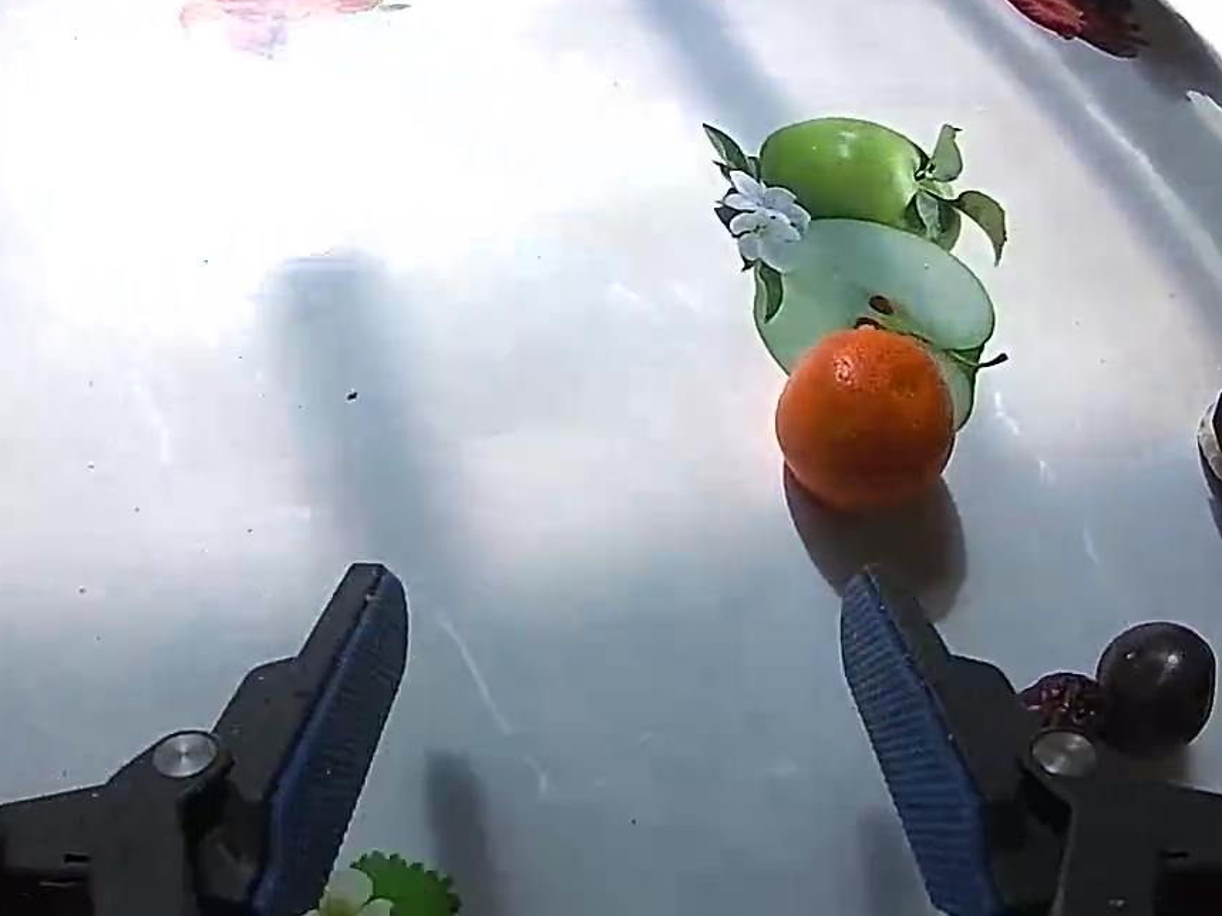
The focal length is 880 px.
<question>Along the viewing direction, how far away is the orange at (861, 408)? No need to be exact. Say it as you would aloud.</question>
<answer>Fourteen centimetres.</answer>
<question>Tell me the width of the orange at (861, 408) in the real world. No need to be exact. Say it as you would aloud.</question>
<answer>Three centimetres.</answer>
